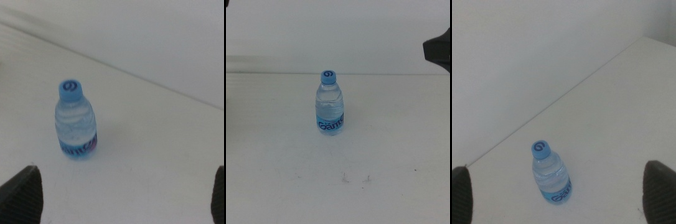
I want the one farther from the camera, the spot at (545,18) or the spot at (571,79). -> the spot at (571,79)
I want the one farther from the camera, the spot at (528,147) or the spot at (467,38). -> the spot at (528,147)
I want the one farther from the camera, the spot at (551,96) or the spot at (455,85). -> the spot at (551,96)
What's the range from the camera to the spot at (630,43)? -> 89 cm
Measure the straight-line distance from the spot at (467,38) to the spot at (528,147). -> 30 cm
Based on this photo, what's the distance between the spot at (630,43) and the spot at (571,79)? -> 24 cm
Give an estimate of the distance between the spot at (551,96) and the spot at (545,18). -> 22 cm
